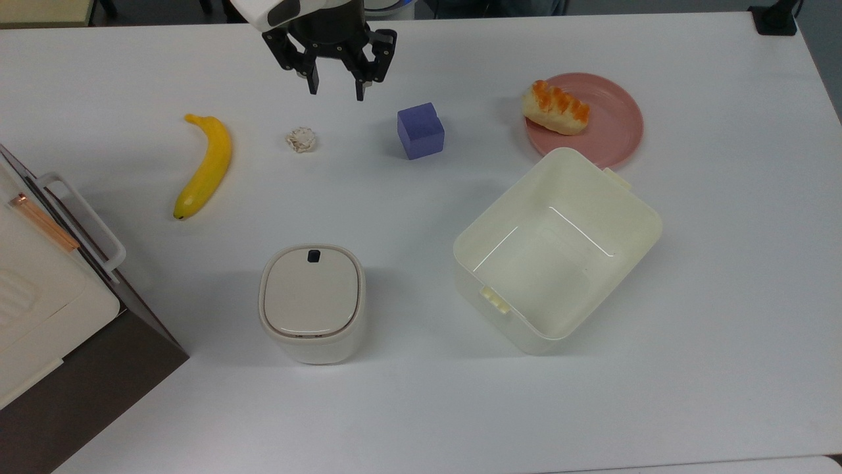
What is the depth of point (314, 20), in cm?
54.9
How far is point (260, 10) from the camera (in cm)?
49.0
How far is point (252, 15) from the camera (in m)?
0.49
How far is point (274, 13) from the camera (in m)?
0.50
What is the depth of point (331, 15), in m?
0.54
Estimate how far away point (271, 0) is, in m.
0.49
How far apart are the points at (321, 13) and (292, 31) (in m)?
0.08
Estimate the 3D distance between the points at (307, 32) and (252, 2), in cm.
8.2
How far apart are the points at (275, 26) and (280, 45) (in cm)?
2.0
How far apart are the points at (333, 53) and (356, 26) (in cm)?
5.8
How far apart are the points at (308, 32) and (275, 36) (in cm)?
6.6
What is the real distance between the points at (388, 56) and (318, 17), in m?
0.10
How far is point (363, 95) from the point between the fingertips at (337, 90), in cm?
3.4
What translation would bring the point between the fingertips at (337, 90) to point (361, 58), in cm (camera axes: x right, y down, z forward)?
3.5, -2.1, -6.0
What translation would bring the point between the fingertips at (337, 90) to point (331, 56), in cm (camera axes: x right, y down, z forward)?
0.4, -1.9, -7.3
